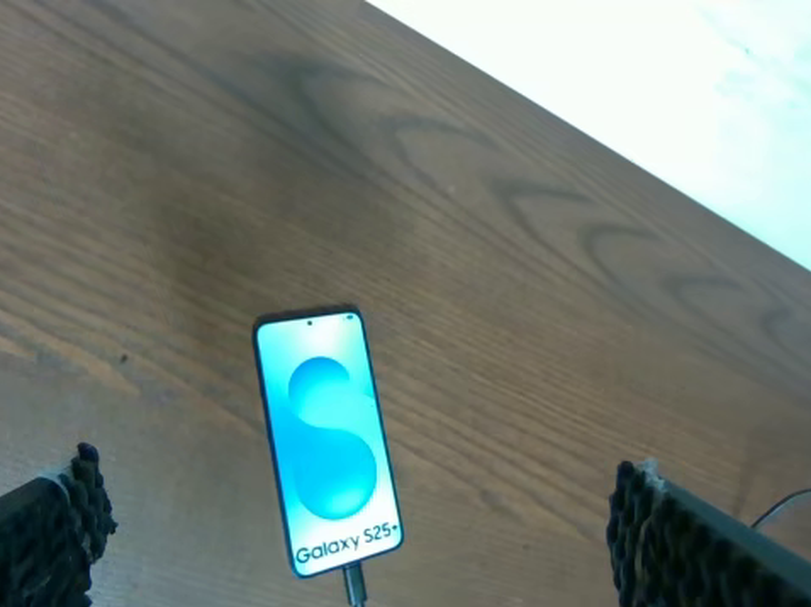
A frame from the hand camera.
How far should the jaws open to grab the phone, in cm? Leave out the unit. 7.4
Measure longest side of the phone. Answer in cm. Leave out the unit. 15.9
